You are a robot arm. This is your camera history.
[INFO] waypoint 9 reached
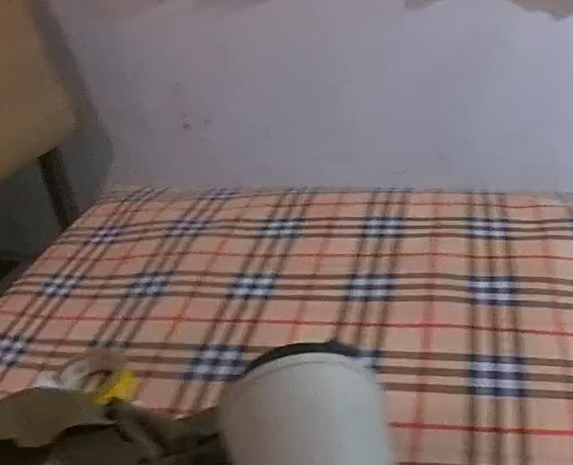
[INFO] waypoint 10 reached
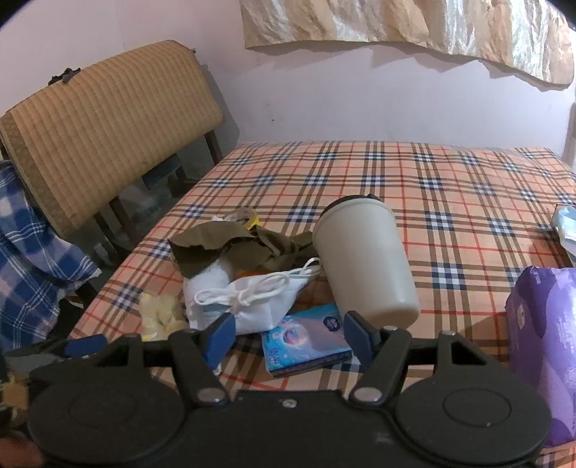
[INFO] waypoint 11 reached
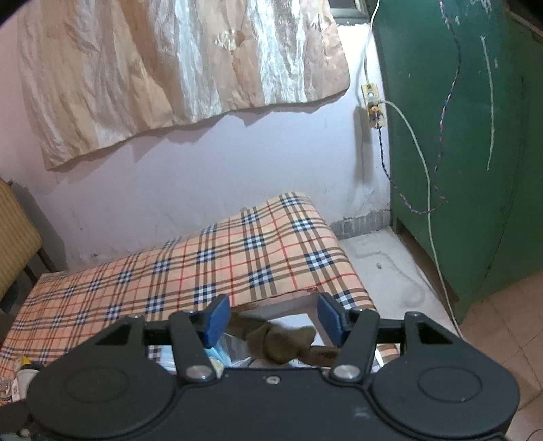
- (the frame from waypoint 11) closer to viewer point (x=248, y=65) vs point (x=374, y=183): point (x=248, y=65)
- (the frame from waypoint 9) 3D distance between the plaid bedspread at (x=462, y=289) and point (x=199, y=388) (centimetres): 22
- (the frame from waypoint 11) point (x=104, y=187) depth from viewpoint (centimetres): 90
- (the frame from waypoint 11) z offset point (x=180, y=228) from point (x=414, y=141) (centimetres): 36
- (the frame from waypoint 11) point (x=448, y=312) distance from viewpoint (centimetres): 68
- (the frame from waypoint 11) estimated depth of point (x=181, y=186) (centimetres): 95
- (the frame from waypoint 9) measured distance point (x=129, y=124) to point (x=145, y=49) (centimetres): 17
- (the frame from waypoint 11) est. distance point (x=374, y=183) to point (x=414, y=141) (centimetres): 34
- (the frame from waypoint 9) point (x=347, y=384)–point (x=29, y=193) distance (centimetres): 130
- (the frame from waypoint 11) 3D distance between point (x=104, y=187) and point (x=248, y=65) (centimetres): 76
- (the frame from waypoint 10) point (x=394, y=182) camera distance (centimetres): 41
